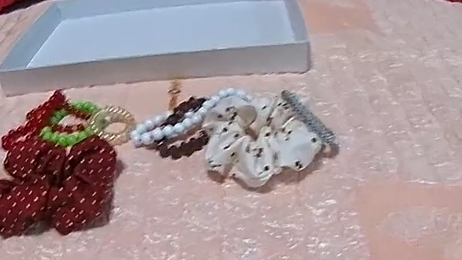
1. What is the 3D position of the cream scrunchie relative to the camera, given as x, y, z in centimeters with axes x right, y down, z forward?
[2.5, -2.2, 29.7]
